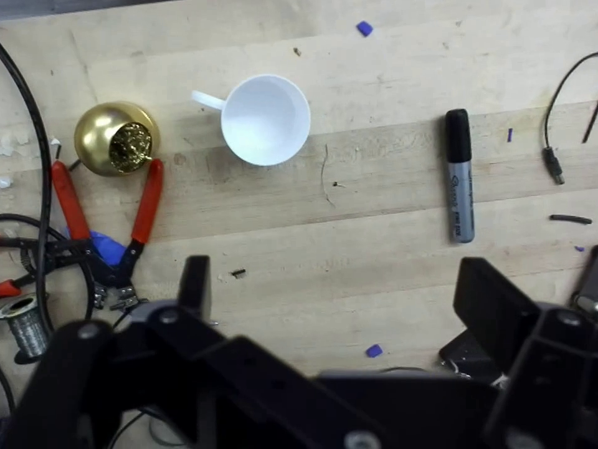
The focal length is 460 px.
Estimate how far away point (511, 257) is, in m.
0.503
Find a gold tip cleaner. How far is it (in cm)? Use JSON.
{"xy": [115, 138], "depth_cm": 39.0}
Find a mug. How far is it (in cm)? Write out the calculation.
Position in the image: (265, 119)
Endpoints: (221, 131), (309, 109)
Size in pixels = √((309 − 221)² + (131 − 109)²) = 91 px
Physical size ≈ 7.4 cm
Depth = focal length × physical size ÷ size in pixels = 460 × 7.4 ÷ 91 = 37.4 cm
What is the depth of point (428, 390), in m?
0.092
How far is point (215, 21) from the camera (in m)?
0.430
